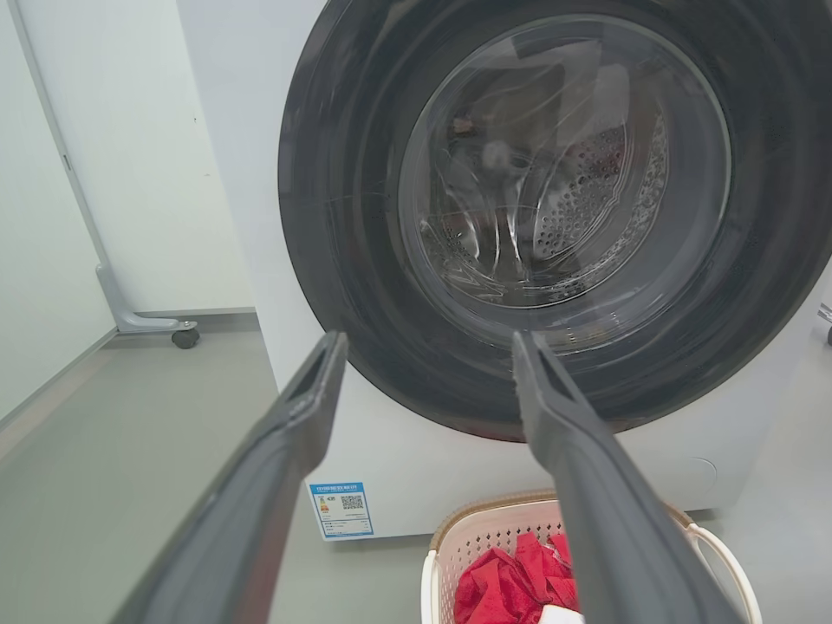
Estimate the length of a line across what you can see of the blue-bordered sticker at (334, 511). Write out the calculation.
Actual size ≈ 7.1 cm
Endpoints: (317, 515), (367, 504)
Apparent size = √((367 − 317)² + (515 − 504)²) = 51 px
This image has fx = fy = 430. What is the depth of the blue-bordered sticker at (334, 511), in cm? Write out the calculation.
Depth = focal length × actual size / apparent size = 430 × 7.1 / 51 = 59.9 cm
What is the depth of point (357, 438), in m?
0.494
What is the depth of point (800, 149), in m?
0.334
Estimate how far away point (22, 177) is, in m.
0.775
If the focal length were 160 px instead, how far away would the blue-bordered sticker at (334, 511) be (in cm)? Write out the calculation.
Depth = focal length × actual size / apparent size = 160 × 7.1 / 51 = 22.3 cm
